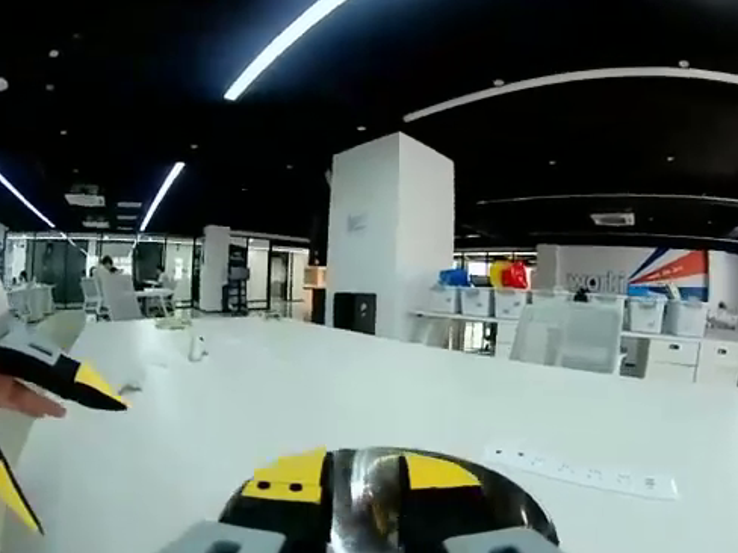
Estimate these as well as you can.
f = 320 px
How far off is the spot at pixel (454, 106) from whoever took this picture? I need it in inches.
About 101.7 inches
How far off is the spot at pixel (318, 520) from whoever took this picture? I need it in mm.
About 56 millimetres
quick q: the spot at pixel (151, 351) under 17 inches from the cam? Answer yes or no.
No
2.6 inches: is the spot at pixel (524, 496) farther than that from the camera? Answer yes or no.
Yes
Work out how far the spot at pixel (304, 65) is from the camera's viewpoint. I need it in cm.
About 219.9 centimetres
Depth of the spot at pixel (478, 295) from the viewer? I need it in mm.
About 2398 millimetres
